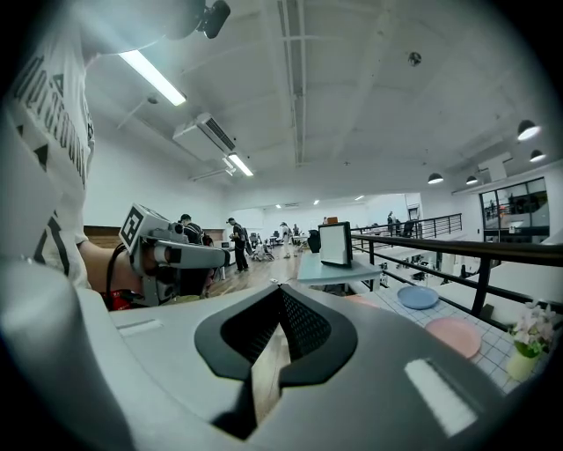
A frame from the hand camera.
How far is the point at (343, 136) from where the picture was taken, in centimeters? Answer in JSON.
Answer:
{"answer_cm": 308.1}
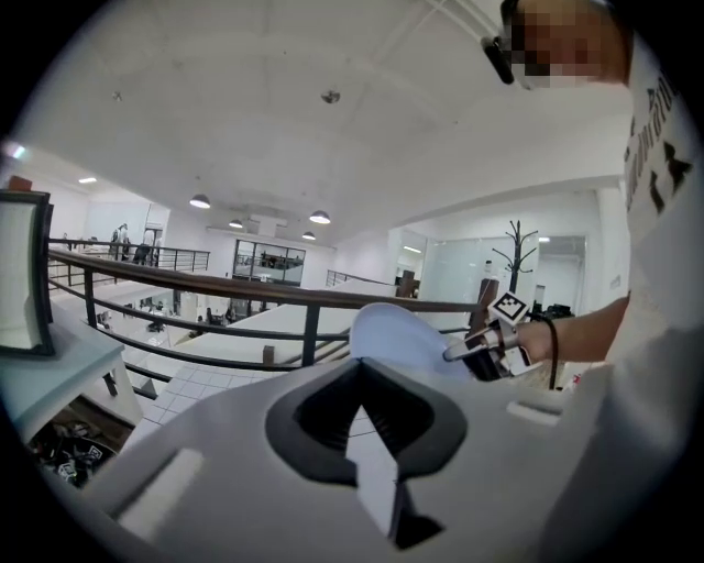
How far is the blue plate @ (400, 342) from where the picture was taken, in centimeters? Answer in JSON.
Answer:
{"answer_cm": 30.0}
